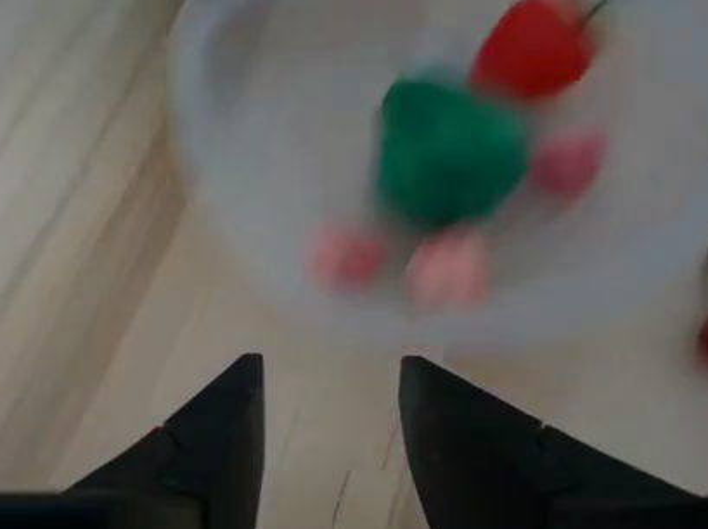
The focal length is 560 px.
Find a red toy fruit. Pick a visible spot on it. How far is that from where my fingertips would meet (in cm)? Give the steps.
Where the fingertips would meet: pixel (332, 386), depth ≈ 11.0 cm
Red toy fruit: pixel (537, 56), depth ≈ 20.3 cm
Forward = object depth - fingertip depth = 20.3 - 11.0 = 9.3 cm
Right of the fingertips ≈ 8.3 cm
Down from the fingertips ≈ -10.4 cm
Distance = √(forward² + right² + down²) = √(9.3² + 8.3² + (-10.4)²) = 16.2 cm
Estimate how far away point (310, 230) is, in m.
0.22
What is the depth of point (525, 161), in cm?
17.8
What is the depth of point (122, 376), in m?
0.20
